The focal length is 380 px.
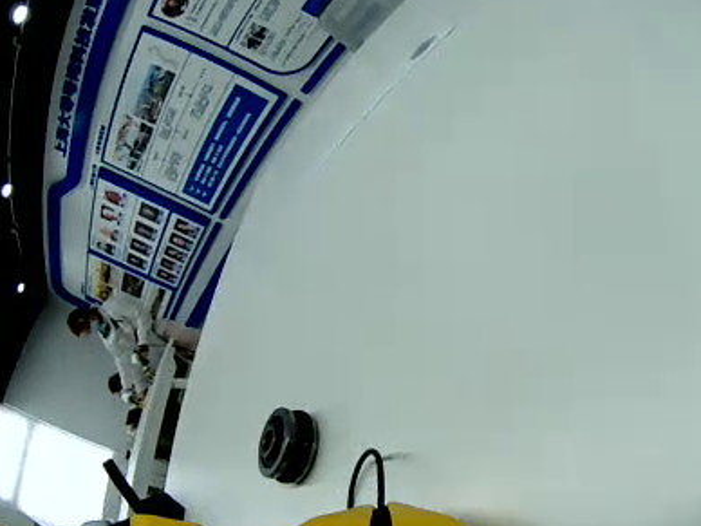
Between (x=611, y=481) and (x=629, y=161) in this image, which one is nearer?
(x=611, y=481)

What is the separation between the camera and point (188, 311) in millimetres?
3668

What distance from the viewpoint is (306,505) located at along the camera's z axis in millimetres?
168

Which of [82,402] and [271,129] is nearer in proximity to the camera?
[271,129]

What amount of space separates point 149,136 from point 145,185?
435 mm

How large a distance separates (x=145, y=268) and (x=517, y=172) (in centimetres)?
363.9

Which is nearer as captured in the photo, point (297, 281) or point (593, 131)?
point (593, 131)

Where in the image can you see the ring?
(367, 474)

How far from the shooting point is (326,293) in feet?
0.896

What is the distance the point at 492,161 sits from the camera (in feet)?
0.571

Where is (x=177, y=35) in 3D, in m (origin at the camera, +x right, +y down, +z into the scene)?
(-1.008, -1.363, 1.777)

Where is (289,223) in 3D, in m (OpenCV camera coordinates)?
(-0.077, -0.052, 0.486)

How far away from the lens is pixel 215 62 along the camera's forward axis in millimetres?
1937

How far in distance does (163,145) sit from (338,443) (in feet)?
8.791

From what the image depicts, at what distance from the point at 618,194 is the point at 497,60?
167 millimetres

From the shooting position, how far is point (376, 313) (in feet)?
0.651

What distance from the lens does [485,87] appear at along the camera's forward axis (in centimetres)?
21.9

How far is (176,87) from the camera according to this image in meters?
2.032
